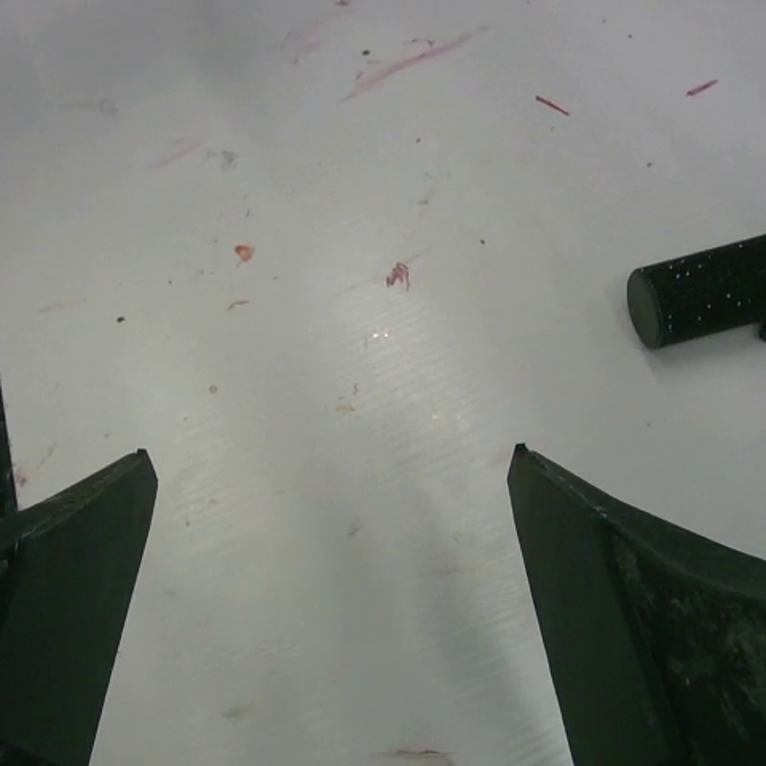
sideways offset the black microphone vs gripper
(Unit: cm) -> Something like 18.9 centimeters right.
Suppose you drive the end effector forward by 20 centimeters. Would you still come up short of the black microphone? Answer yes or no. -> No
